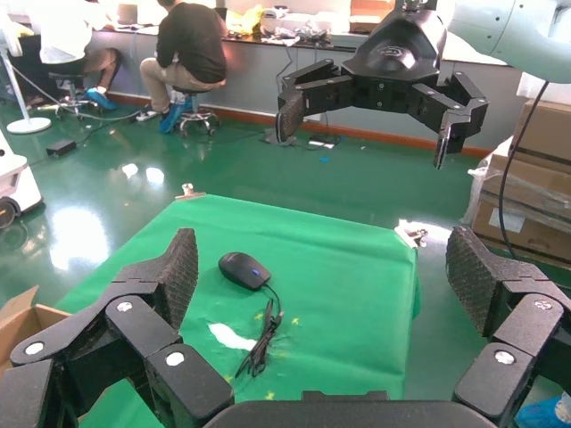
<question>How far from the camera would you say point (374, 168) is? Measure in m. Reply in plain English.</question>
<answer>That's 2.97 m.</answer>
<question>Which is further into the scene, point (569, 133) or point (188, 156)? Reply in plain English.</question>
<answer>I think point (188, 156).</answer>
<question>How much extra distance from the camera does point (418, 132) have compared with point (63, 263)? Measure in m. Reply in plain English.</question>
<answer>Roughly 1.23 m.</answer>
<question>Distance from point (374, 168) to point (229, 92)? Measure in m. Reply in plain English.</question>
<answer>About 1.66 m, straight-line.</answer>
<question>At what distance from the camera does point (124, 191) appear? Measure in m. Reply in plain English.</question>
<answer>Point (124, 191) sits about 2.65 m away.</answer>
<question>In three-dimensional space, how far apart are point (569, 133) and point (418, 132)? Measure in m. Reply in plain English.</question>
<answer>I get 1.68 m.</answer>
